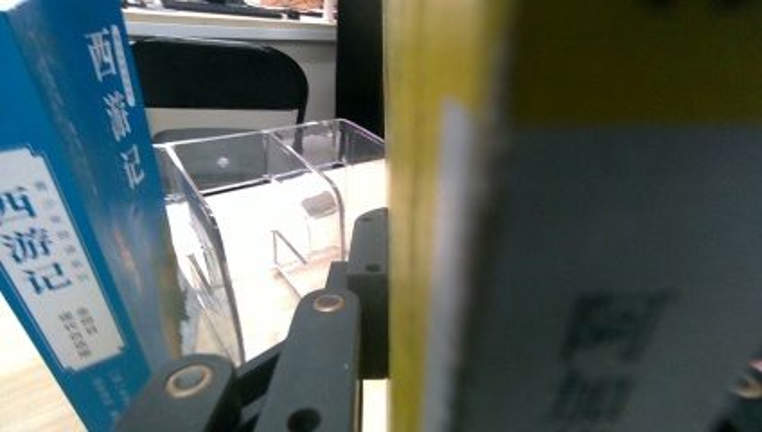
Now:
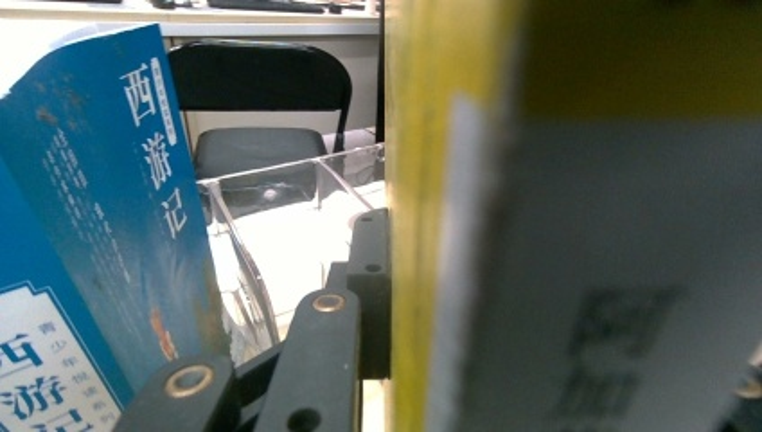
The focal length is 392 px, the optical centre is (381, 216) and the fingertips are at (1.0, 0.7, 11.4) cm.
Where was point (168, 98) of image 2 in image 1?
[127, 64]
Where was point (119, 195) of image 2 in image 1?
[85, 133]
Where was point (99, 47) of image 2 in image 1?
[68, 4]
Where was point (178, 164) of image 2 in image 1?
[137, 125]
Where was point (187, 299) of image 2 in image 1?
[146, 252]
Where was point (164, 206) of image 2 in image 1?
[123, 157]
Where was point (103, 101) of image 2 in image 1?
[70, 52]
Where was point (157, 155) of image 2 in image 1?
[117, 111]
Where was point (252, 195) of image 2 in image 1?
[206, 162]
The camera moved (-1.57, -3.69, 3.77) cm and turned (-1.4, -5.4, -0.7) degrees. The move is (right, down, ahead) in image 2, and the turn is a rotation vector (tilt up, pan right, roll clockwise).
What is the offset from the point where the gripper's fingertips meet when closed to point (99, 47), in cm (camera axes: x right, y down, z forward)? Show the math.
Match in image 1: (68, 4)
Lens distortion: small
Corrected for the turn = (68, 4) rotated by (1.4, 5.4, 0.7) degrees = (123, 3)
Parallax in y = 3 − 47 = -44 px
Pixels from centre = 3 − 216 = -213 px
Depth = (focal length × move down − pixels from centre × move ahead) / parallax = (392 × (-3.69) − (-213) × 3.77) / (-44) = (-1446.48 − (-803.01)) / (-44) = -643.47 / (-44) = 14.6 cm
Right of the camera = (x − centre x) × depth / focal length = (99 − 381) × 14.6 / 392 = -10.5 cm
Down from the camera = (y − centre y) × depth / focal length = (47 − 216) × 14.6 / 392 = -6.3 cm
From the fingertips = (right, down, depth) − fingertips = (-10.5, -6.3, 14.6) − (1.0, 0.7, 11.4) = (-11.5, -7.0, 3.2) cm
Between the fingers? no
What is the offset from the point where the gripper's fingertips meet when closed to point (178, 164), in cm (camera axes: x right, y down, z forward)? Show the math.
Match in image 1: (137, 125)
Lens distortion: small
Corrected for the turn = (137, 125) rotated by (1.4, 5.4, 0.7) degrees = (185, 117)
Parallax in y = 117 − 164 = -47 px
Pixels from centre = 117 − 216 = -99 px
Depth = (focal length × move down − pixels from centre × move ahead) / parallax = (392 × (-3.69) − (-99) × 3.77) / (-47) = (-1446.48 − (-373.23)) / (-47) = -1073.25 / (-47) = 22.8 cm
Right of the camera = (x − centre x) × depth / focal length = (178 − 381) × 22.8 / 392 = -11.8 cm
Down from the camera = (y − centre y) × depth / focal length = (164 − 216) × 22.8 / 392 = -3.0 cm
From the fingertips = (right, down, depth) − fingertips = (-11.8, -3.0, 22.8) − (1.0, 0.7, 11.4) = (-12.8, -3.7, 11.4) cm
Between the fingers? no
